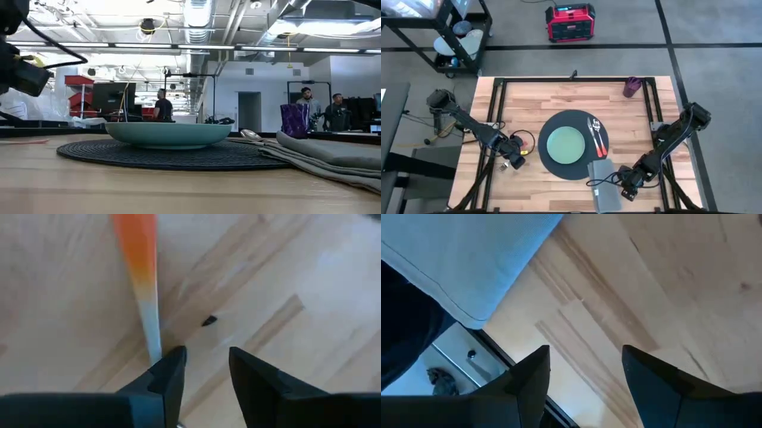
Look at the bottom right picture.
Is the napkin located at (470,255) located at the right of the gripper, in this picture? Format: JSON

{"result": false}

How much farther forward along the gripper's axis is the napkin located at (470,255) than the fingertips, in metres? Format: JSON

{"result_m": 0.038}

